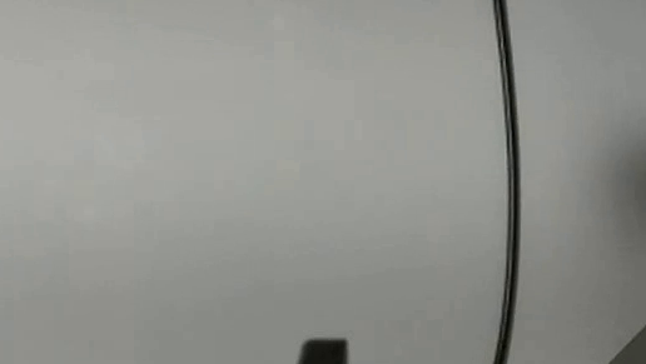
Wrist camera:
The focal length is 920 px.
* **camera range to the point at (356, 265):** 35 cm
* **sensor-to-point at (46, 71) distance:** 33 cm
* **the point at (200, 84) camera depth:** 34 cm
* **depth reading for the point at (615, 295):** 37 cm
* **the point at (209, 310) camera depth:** 35 cm
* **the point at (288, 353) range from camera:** 35 cm
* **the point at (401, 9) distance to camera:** 35 cm
